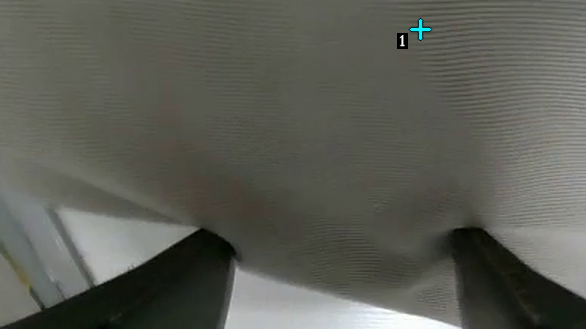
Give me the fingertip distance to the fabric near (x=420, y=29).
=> 6.5 cm
